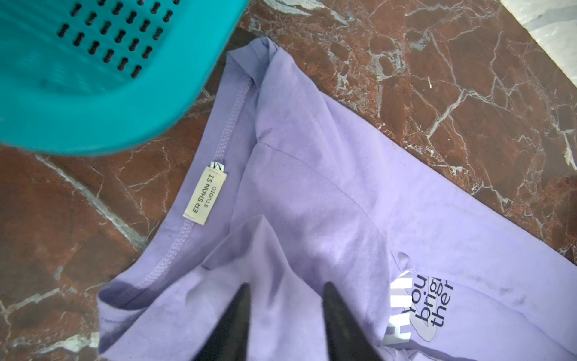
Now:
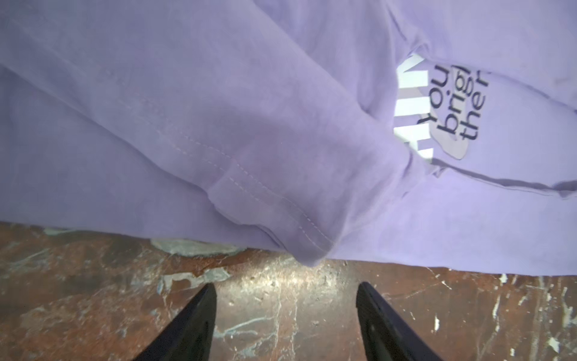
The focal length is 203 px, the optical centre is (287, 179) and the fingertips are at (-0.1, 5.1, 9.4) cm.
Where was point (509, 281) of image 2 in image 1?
out of view
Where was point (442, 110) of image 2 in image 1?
[420, 304]
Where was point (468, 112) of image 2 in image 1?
[437, 307]
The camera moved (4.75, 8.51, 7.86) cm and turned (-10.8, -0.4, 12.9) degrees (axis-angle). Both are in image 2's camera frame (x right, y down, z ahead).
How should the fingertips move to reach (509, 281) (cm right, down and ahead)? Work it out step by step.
In image 1: out of view, so can't triangulate
Depth ~ 17.2 cm
Right of the camera ~ 18.9 cm
Down from the camera ~ 8.0 cm
Offset = (right, down, depth) - fingertips = (18.9, 8.0, 17.2) - (-0.1, 5.1, 9.4) = (19.0, 2.9, 7.8) cm
Between the fingers? no
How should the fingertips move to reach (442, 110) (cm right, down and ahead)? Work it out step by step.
In image 1: (420, 304)
Lens distortion: small, but non-square pixels can throw off triangulation
Depth ~ 13.0 cm
Right of the camera ~ 10.0 cm
Down from the camera ~ -4.2 cm
Offset = (right, down, depth) - fingertips = (10.0, -4.2, 13.0) - (-0.1, 5.1, 9.4) = (10.1, -9.3, 3.6) cm
Between the fingers? no
